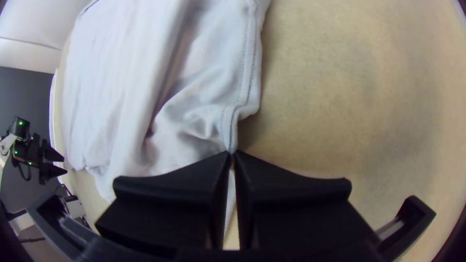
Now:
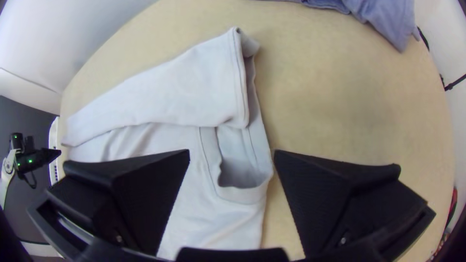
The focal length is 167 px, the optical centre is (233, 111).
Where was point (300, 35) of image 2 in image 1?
out of view
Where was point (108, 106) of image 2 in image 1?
[101, 28]
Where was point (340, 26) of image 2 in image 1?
out of view
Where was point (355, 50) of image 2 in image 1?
out of view
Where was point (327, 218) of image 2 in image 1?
on the gripper
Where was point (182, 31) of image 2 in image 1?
out of view
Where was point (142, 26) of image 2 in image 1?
out of view
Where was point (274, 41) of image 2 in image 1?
out of view
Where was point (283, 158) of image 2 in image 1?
on the gripper
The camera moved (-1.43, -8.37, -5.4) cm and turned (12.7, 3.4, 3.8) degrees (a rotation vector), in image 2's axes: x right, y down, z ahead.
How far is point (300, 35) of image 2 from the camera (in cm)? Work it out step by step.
In image 1: out of view, so can't triangulate
Depth ~ 19.5 cm
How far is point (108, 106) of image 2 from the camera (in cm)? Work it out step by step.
In image 1: (101, 28)
Lens distortion: too large to triangulate
Depth ~ 28.3 cm
